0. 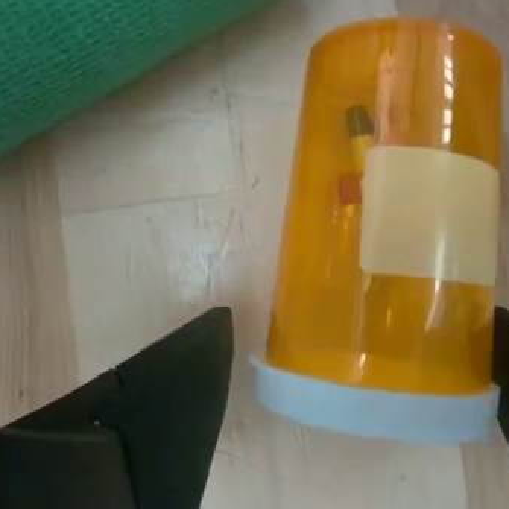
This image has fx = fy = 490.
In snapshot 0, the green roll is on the left.
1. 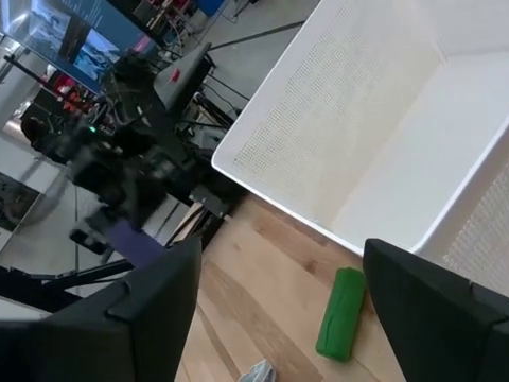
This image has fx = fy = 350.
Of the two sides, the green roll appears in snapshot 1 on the right.
